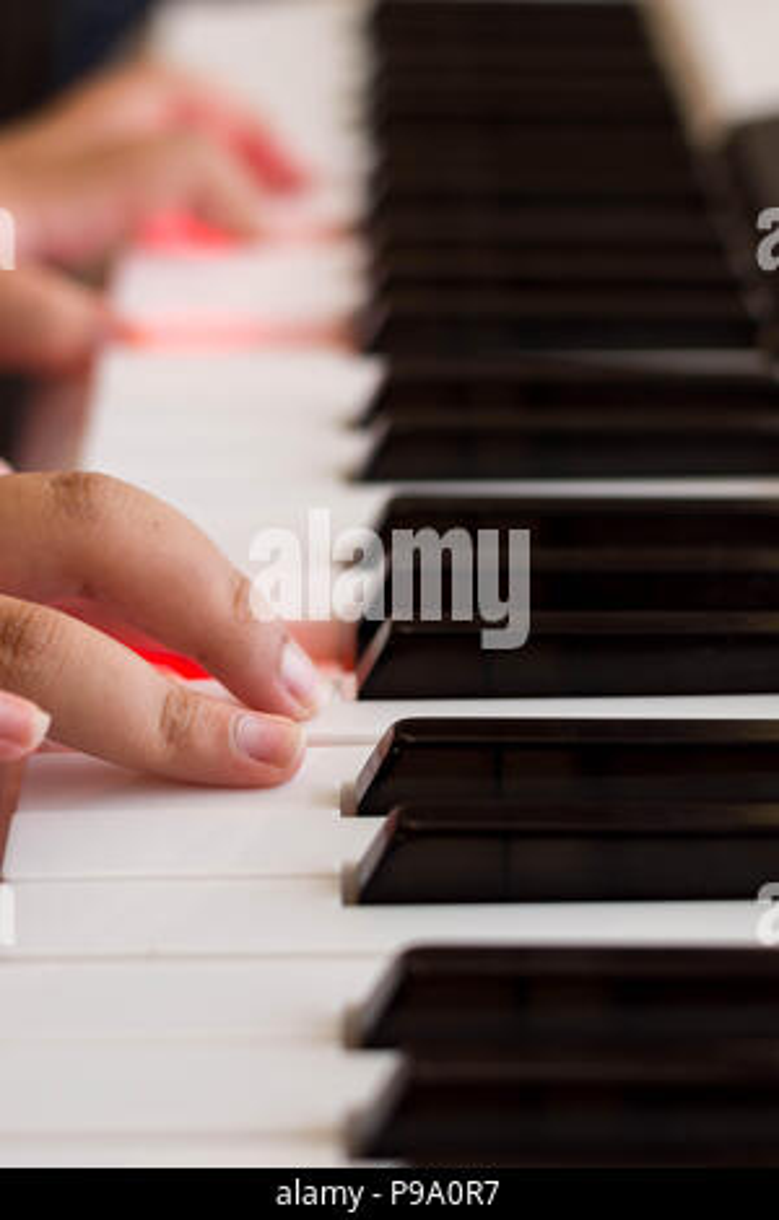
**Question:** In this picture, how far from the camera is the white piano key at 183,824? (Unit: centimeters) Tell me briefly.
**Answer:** Along the camera's viewing axis, the white piano key at 183,824 is 39.2 centimeters out.

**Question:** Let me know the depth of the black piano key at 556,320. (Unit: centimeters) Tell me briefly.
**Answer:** The black piano key at 556,320 lies at roughly 51.2 centimeters from the camera.

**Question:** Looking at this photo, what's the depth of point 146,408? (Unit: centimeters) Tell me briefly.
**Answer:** Looking through the camera, point 146,408 is about 49.0 centimeters away.

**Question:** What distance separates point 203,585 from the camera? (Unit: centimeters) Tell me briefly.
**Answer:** The estimated depth of point 203,585 from the camera is 40.6 centimeters.

